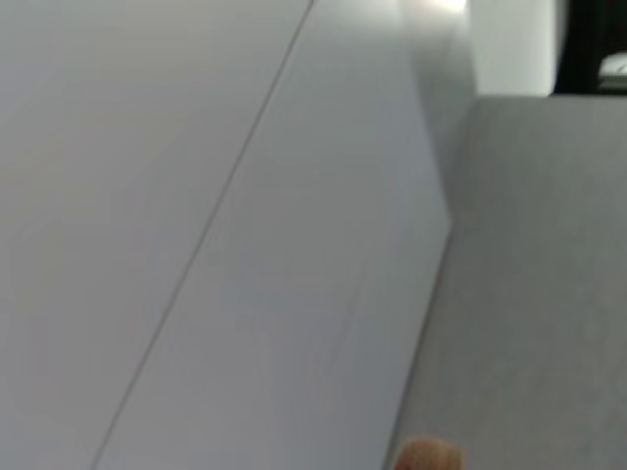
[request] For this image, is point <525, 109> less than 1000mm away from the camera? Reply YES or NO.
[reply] NO
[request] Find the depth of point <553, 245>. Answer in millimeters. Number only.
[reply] 1116
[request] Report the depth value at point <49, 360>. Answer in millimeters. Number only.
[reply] 362
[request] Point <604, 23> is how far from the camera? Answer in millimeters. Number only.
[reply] 1525
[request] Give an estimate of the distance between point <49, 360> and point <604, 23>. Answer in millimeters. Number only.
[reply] 1599
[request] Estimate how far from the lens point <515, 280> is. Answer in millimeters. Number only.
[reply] 1098
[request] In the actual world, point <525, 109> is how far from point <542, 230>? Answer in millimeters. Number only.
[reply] 297
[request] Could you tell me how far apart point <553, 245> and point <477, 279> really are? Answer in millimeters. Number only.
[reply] 153
